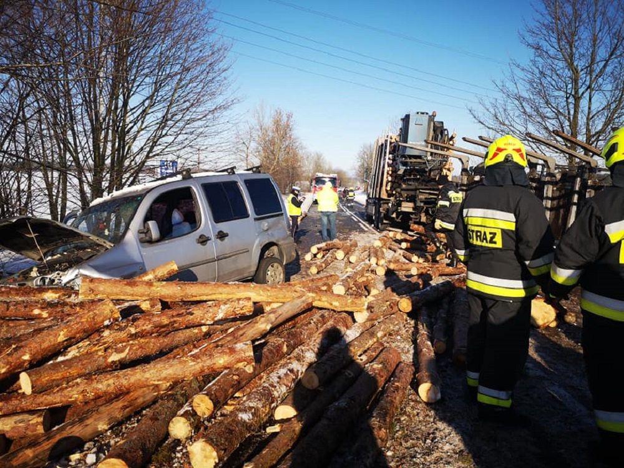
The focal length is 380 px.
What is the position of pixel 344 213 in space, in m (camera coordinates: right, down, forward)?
(2.21, -1.37, 25.67)

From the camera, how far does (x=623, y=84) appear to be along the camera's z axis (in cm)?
1221

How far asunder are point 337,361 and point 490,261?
1.68 meters

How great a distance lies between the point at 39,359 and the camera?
307 cm

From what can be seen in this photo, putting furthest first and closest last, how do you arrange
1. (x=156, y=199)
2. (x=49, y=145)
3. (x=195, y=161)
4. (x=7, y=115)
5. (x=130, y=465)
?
(x=195, y=161) > (x=49, y=145) > (x=7, y=115) > (x=156, y=199) > (x=130, y=465)

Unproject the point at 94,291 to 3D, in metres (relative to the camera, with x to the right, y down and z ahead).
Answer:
(-2.13, 0.56, 3.72)

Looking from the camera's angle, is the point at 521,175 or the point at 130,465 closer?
the point at 130,465

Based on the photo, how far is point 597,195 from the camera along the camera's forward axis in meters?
2.54

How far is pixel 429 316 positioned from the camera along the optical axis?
18.5ft

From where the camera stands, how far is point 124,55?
322 inches

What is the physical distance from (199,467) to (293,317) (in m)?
2.18

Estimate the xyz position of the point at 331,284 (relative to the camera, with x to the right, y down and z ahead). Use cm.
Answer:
(29, 76, 573)

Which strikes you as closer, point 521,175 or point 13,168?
point 521,175

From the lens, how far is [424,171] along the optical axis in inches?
556

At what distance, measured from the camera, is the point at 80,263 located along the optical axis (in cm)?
438

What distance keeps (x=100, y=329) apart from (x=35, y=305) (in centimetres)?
83

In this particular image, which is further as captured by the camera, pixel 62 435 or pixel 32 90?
pixel 32 90

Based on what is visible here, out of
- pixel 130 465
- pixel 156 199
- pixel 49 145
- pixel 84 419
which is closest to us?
pixel 130 465

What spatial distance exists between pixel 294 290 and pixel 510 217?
98.8 inches

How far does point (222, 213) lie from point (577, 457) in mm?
4967

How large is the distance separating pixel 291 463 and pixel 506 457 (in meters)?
1.67

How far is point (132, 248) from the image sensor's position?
15.2 ft

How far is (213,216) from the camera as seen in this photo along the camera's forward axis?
570cm
